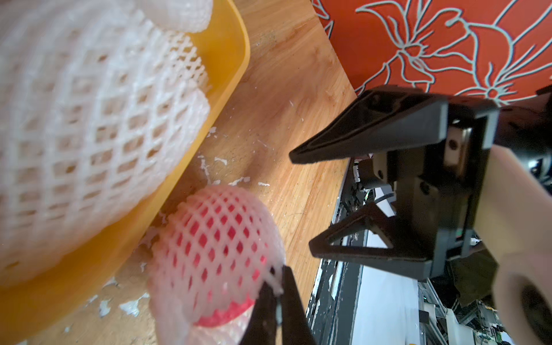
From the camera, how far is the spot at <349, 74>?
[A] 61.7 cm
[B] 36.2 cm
A
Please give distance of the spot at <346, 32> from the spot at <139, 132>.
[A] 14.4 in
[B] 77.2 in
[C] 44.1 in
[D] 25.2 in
D
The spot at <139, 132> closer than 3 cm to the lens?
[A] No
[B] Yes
A
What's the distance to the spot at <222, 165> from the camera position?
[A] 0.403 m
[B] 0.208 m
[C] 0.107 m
B
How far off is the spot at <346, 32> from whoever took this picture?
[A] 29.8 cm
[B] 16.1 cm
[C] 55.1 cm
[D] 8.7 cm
C
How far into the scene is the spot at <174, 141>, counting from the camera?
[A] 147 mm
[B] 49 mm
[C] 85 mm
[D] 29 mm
C
